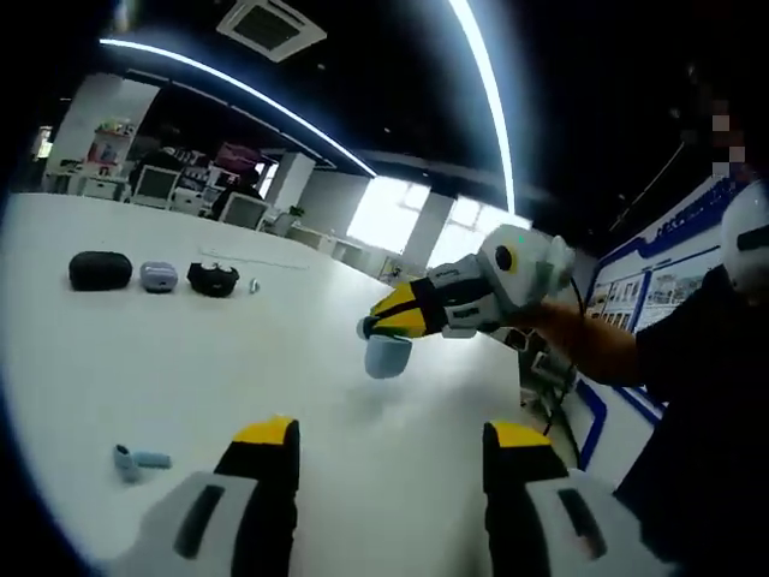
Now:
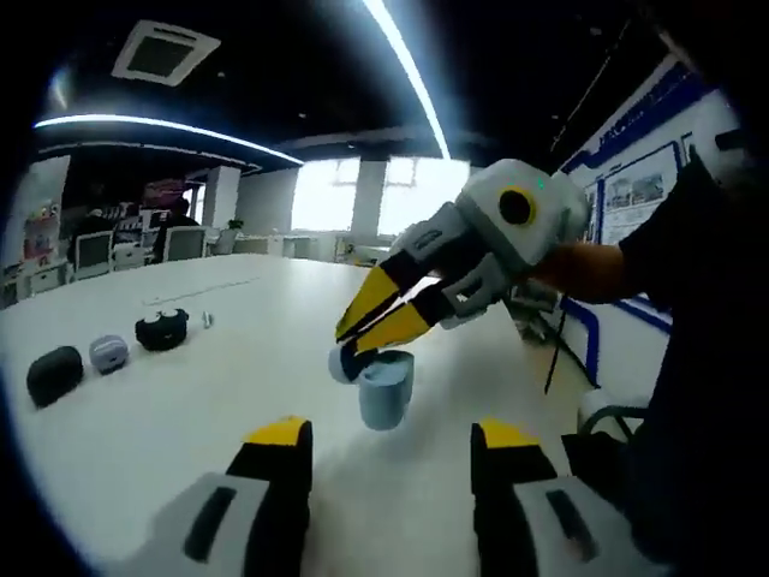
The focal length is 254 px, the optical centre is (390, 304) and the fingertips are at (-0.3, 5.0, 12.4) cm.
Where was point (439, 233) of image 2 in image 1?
[458, 273]
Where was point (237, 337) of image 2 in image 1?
[275, 313]
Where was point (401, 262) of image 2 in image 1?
[424, 284]
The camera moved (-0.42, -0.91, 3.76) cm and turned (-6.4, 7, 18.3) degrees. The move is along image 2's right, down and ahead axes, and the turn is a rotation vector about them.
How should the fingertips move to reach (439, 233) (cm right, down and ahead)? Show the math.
Match in image 1: (458, 273)
Lens distortion: too large to triangulate
Estimated depth: about 17.1 cm
Right of the camera: about 3.4 cm
Down from the camera: about -5.0 cm
From the fingertips = (right, down, depth) - fingertips = (3.4, -5.0, 17.1) - (-0.3, 5.0, 12.4) = (3.7, -10.0, 4.7) cm
Between the fingers? no
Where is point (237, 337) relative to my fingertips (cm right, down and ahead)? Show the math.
Match in image 1: (275, 313)
Lens distortion: too large to triangulate
Estimated depth: about 25.3 cm
Right of the camera: about -17.7 cm
Down from the camera: about 3.8 cm
From the fingertips = (right, down, depth) - fingertips = (-17.7, 3.8, 25.3) - (-0.3, 5.0, 12.4) = (-17.4, -1.2, 12.9) cm
Between the fingers? no
